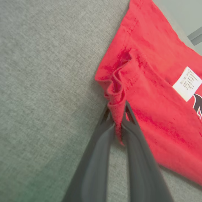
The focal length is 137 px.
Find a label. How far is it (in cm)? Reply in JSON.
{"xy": [187, 83], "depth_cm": 15.0}
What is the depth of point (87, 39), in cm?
12.1
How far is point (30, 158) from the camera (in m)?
0.081
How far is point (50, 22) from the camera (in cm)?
10.6
